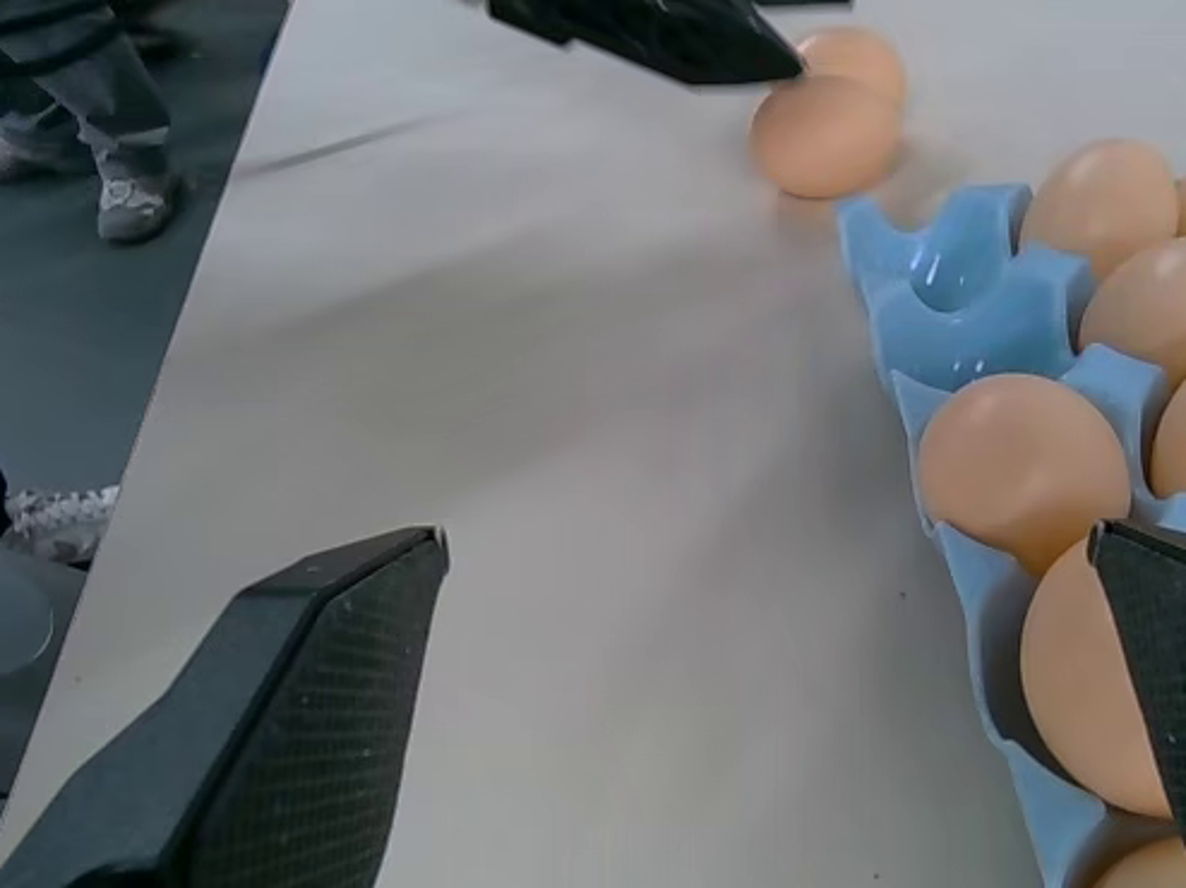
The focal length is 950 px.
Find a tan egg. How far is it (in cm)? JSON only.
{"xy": [1019, 466], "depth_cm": 18.6}
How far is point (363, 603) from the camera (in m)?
0.081
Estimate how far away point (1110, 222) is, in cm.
25.7
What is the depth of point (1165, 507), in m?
0.192
